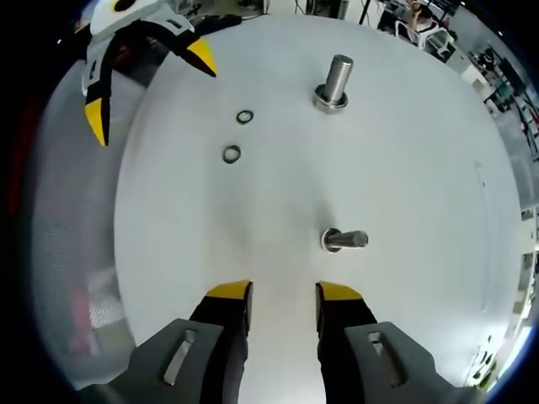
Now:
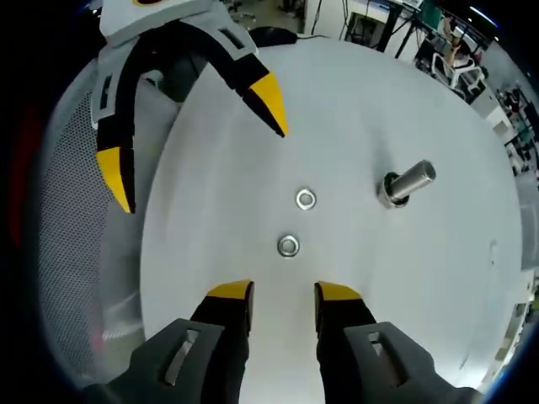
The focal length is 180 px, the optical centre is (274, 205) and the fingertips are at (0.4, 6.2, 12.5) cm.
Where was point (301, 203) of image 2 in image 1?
[242, 119]
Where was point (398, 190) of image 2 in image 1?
[332, 92]
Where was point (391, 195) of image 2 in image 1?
[328, 100]
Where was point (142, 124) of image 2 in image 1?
[116, 104]
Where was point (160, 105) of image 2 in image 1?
[131, 89]
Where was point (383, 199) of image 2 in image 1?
[321, 106]
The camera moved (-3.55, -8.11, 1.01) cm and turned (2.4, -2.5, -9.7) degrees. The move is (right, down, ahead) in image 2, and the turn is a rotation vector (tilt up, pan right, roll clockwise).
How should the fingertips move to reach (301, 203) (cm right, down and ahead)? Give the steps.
Same point in image 1: (242, 119)
Lens distortion: too large to triangulate
Depth by eye ~ 16.2 cm
Right of the camera = (x - centre x) * depth / focal length = (301 - 274) * 16.2 / 180 = 2.4 cm
Down from the camera = (y - centre y) * depth / focal length = (203 - 205) * 16.2 / 180 = -0.2 cm
Offset = (right, down, depth) - fingertips = (2.4, -0.2, 16.2) - (0.4, 6.2, 12.5) = (2.0, -6.4, 3.7) cm
Between the fingers? no
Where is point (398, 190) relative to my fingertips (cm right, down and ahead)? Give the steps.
Same point in image 1: (332, 92)
Lens distortion: too large to triangulate
Depth by eye ~ 13.6 cm
Right of the camera ~ 11.4 cm
Down from the camera ~ -1.4 cm
Offset = (right, down, depth) - fingertips = (11.4, -1.4, 13.6) - (0.4, 6.2, 12.5) = (11.0, -7.6, 1.1) cm
Between the fingers? no
